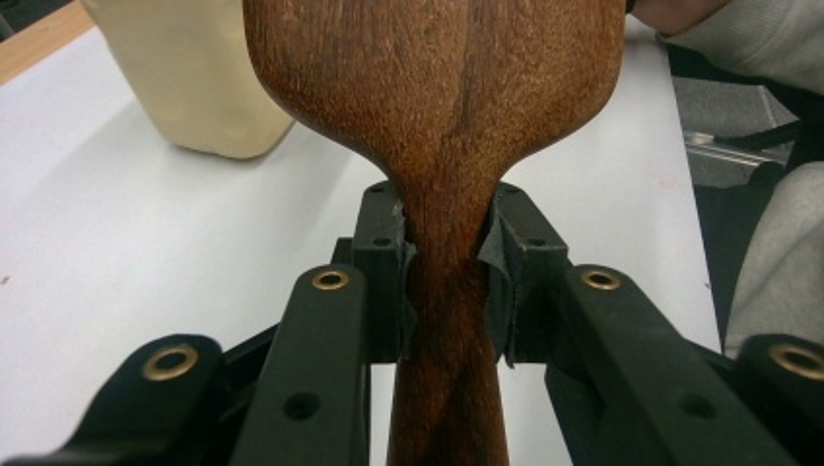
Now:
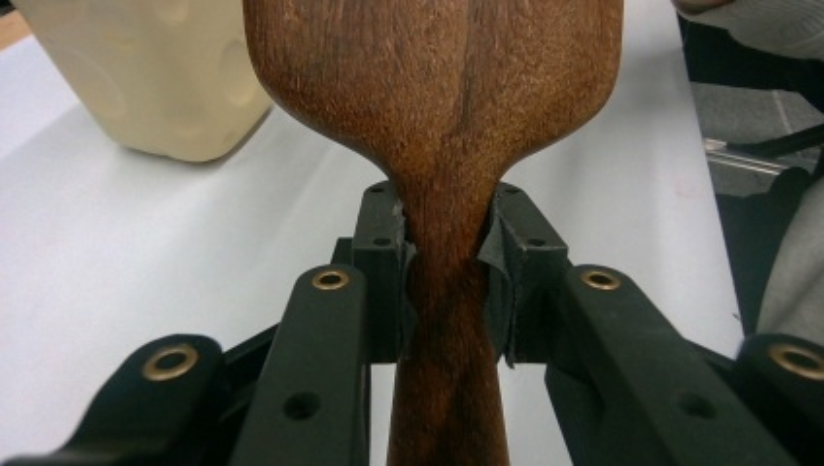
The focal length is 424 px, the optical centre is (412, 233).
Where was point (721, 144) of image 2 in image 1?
[709, 138]
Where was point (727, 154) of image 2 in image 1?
[713, 147]
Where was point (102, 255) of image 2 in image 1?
[166, 240]
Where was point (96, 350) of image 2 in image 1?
[172, 319]
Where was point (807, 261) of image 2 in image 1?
[776, 244]
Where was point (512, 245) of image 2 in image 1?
on the gripper
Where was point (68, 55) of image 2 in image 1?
[138, 67]
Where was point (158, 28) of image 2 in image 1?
[221, 45]
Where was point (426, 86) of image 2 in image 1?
moved
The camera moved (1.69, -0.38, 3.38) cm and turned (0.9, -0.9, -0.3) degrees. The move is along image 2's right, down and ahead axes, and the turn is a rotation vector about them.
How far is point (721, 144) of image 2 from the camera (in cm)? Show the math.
Match in image 1: (709, 138)
Lens distortion: small
Corrected for the turn = (709, 138) rotated by (-0.9, 0.9, 0.3) degrees = (718, 146)
Parallax in x = 718 − 721 = -3 px, too small to triangulate
Depth by eye ≈ 127.7 cm
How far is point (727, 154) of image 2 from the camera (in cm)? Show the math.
Match in image 1: (713, 147)
Lens distortion: small
Corrected for the turn = (713, 147) rotated by (-0.9, 0.9, 0.3) degrees = (723, 155)
Parallax in x = 723 − 727 = -4 px, too small to triangulate
Depth by eye ≈ 122.8 cm
